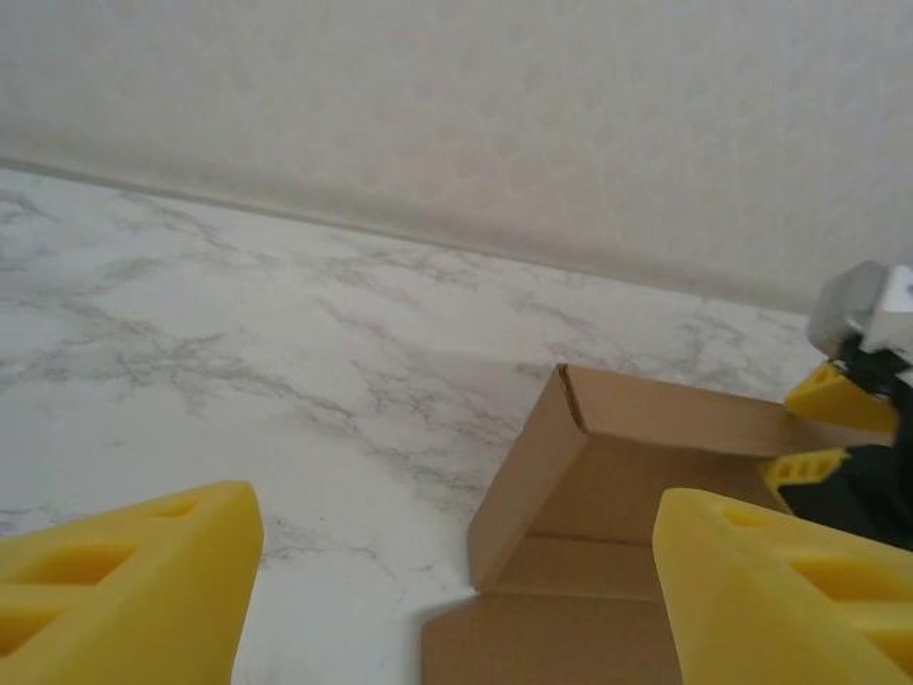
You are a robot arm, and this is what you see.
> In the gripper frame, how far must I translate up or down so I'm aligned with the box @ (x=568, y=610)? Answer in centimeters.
down 27.8 cm
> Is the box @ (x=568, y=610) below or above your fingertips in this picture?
below
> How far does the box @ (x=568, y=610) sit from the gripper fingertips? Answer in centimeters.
around 33.6 cm
